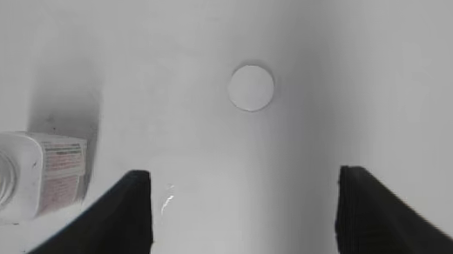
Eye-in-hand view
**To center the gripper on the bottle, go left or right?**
left

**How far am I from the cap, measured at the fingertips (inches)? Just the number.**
9.6

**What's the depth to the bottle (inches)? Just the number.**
10.4

